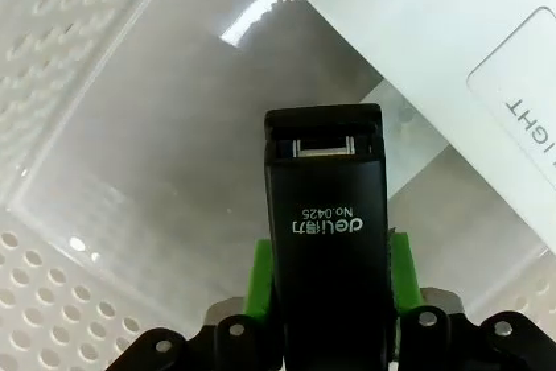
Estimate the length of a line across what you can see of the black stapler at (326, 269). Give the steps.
Actual span ≈ 2.8 cm
Edge pixels: (274, 273), (390, 265)
Span in pixels = √((390 − 274)² + (273 − 265)²) = 116 px
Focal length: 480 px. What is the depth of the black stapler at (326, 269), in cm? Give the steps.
Distance from the camera = focal length × actual span / span in pixels = 480 × 2.8 / 116 = 11.6 cm
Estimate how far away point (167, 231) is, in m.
0.176
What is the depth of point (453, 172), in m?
0.170
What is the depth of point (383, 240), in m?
0.109
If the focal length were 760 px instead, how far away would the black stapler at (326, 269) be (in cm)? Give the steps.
Distance from the camera = focal length × actual span / span in pixels = 760 × 2.8 / 116 = 18.3 cm
